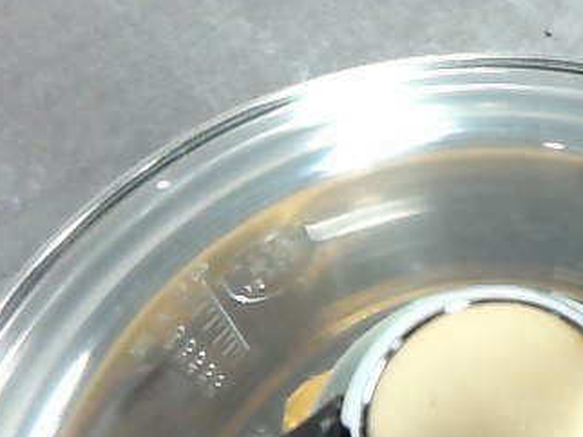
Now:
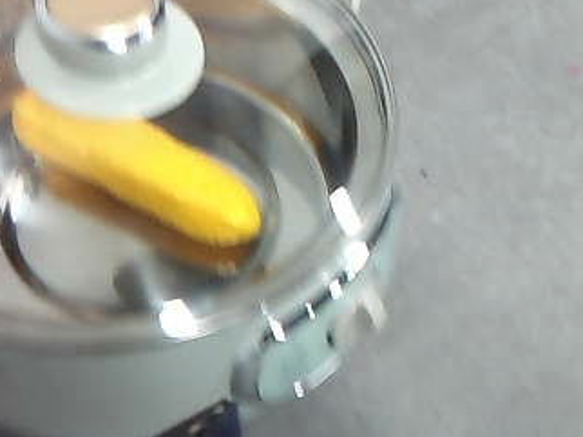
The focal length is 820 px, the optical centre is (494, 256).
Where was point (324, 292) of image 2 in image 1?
out of view
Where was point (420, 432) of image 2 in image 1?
out of view
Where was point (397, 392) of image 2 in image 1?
out of view
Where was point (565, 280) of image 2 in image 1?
out of view
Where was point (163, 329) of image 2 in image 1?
out of view
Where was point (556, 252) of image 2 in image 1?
out of view
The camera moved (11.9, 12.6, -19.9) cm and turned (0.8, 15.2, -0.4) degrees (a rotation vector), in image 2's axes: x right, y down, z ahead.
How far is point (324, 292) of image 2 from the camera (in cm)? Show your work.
Match in image 1: out of view, so can't triangulate
Depth ≈ 36.0 cm
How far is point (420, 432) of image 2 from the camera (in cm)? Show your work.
Match in image 1: out of view, so can't triangulate
Depth ≈ 46.4 cm
